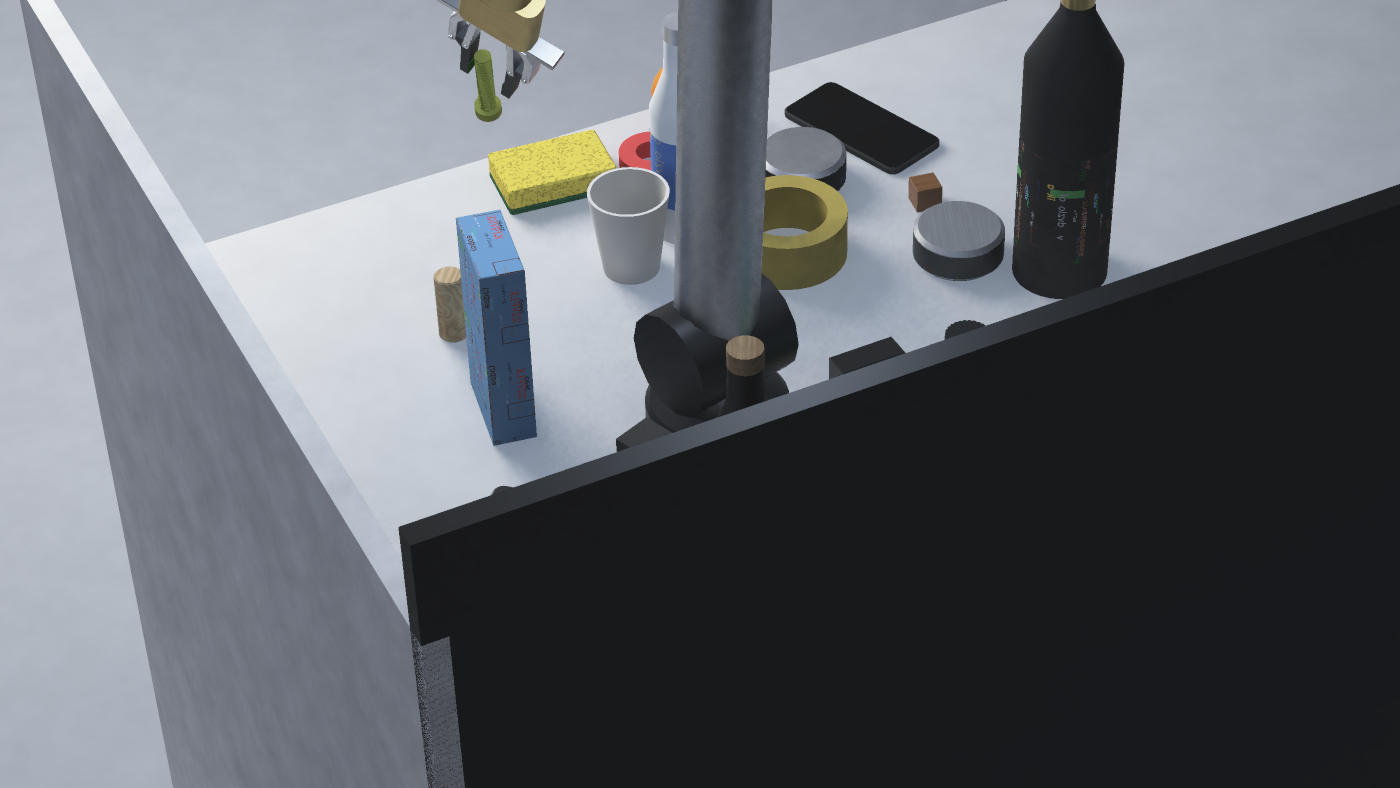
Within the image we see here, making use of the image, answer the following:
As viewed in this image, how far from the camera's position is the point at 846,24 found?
4432 millimetres

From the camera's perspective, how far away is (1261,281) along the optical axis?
221.6 centimetres

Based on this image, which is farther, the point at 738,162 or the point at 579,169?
the point at 579,169

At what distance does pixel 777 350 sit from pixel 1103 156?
35.7 cm

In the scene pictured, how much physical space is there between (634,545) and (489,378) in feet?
1.91

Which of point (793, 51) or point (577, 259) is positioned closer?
point (577, 259)

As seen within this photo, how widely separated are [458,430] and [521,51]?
1.100 ft

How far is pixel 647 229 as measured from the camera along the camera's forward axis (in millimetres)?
2805

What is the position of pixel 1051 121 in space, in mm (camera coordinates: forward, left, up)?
(2700, -308, 239)

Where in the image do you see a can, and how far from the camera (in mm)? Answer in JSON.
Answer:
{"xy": [958, 240], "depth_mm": 2835}

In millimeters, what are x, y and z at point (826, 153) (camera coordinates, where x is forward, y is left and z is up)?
(2943, -121, 230)

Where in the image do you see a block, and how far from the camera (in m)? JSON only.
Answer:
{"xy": [924, 191], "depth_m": 2.913}

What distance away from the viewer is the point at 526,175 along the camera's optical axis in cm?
293.9

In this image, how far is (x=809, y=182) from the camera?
2887mm

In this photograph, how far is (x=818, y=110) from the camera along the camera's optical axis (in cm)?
304.4

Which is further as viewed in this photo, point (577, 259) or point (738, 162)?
point (577, 259)

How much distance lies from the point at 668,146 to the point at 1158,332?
74.5cm

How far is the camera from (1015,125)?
3032 mm

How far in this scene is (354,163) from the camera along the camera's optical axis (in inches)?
165.28
